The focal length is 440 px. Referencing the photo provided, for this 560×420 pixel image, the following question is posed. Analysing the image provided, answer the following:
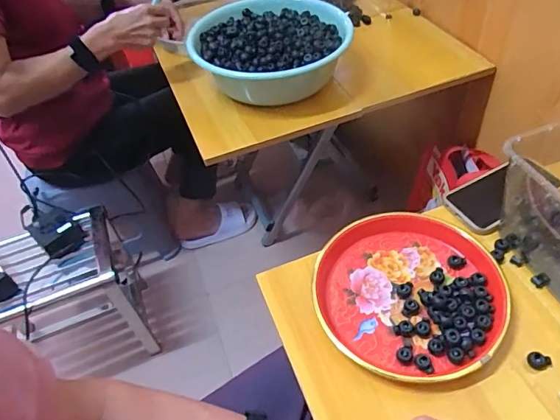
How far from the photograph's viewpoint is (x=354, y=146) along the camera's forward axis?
1.237m

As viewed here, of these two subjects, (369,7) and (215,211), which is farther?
(215,211)

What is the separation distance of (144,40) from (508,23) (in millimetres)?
627

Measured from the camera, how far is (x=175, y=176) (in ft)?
4.241

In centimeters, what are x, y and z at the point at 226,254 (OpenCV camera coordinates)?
(-13.9, 11.6, 116.6)

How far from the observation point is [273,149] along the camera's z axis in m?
1.420

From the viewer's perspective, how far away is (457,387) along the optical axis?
0.455 meters

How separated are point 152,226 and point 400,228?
715 millimetres

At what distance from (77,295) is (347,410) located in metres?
0.545

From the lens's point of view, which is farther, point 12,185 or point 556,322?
point 12,185

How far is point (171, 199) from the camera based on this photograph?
3.628 feet

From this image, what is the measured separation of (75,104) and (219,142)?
1.147ft

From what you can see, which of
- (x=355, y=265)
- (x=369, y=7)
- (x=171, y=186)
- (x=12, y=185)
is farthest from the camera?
(x=12, y=185)

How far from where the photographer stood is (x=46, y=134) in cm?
81.7

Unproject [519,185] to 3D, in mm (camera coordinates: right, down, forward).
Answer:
(327, -34, 591)

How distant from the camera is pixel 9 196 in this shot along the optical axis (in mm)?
1714

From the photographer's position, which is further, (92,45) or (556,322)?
(92,45)

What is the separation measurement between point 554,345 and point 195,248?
34.76 inches

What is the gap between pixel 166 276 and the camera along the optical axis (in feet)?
3.705

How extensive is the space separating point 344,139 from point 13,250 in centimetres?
82.9

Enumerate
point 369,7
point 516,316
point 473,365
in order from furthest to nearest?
point 369,7, point 516,316, point 473,365

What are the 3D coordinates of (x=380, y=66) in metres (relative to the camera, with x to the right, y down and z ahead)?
(0.219, -0.312, 0.956)

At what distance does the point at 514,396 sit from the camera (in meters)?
0.438
